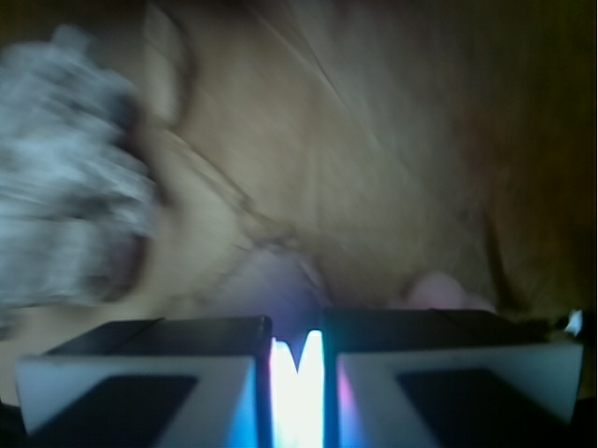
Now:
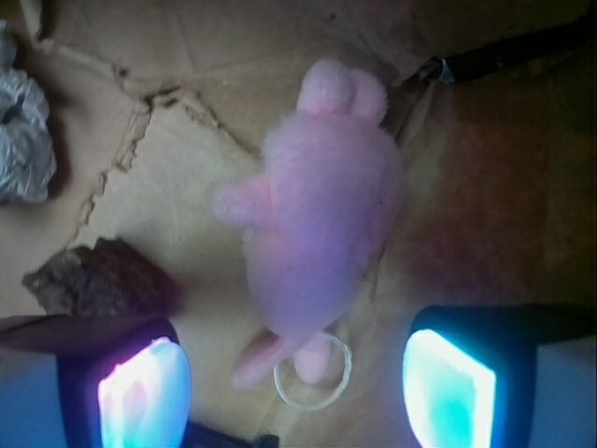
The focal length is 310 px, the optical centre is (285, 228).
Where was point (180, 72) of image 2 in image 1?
[303, 220]
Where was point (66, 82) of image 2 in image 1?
[173, 179]
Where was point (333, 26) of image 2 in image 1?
[464, 228]
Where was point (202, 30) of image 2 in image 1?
[339, 184]
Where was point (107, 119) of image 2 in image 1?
[203, 239]
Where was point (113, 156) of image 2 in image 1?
[192, 283]
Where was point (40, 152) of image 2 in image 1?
[116, 263]
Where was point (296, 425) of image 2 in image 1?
out of view
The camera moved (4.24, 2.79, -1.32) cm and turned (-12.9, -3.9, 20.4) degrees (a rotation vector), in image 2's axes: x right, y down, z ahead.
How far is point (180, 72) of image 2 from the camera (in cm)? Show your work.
In image 1: (303, 220)
Lens distortion: small
Corrected for the turn = (303, 220) rotated by (12.9, 3.9, -20.4) degrees = (308, 140)
Disparity in x = 308 - 180 = 128 px
Pixels from centre = 308 - 285 = 23 px
Depth = (focal length · move right - pixels from centre · move ahead) / disparity = (310 · 4.24 - 23 · (-1.32)) / 128 = (1314.4 - (-30.36)) / 128 = 1344.76 / 128 = 10.5 cm
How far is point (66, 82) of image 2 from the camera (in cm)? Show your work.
In image 1: (173, 179)
Lens distortion: too large to triangulate
Depth ≈ 10.0 cm
